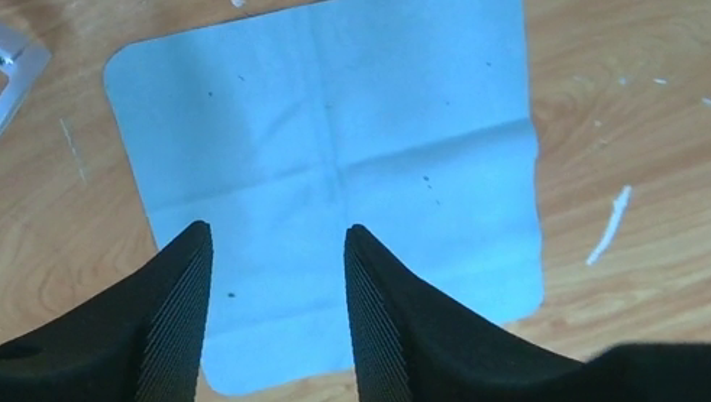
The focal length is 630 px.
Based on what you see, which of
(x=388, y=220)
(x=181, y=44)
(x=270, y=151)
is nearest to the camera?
(x=181, y=44)

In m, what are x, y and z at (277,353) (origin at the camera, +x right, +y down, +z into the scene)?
(-0.031, 0.058, 0.243)

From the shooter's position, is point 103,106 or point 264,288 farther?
point 264,288

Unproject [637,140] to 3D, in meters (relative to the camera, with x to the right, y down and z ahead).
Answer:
(0.100, -0.022, 0.235)

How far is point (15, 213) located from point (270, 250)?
8.7 cm

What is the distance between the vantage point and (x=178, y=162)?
20.1 cm

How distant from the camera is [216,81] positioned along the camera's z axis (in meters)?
0.192

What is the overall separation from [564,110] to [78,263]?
0.577ft

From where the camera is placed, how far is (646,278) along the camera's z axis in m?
0.264

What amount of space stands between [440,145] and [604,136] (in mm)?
60

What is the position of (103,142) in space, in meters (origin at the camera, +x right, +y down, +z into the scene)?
(-0.081, -0.019, 0.193)

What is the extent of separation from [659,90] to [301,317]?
0.150 metres

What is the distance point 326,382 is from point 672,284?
5.65 inches

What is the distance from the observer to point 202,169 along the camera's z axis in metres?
0.204

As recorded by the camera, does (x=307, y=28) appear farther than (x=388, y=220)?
No

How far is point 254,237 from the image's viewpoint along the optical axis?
0.219 metres

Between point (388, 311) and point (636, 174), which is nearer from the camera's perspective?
point (388, 311)

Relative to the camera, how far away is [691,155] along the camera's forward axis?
243mm

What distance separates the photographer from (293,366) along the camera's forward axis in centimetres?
24.7

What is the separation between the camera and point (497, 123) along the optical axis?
21.9cm

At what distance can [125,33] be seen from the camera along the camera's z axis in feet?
0.589

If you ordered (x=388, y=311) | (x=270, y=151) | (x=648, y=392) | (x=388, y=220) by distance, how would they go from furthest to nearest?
(x=388, y=220)
(x=270, y=151)
(x=388, y=311)
(x=648, y=392)

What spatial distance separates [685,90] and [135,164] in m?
0.191
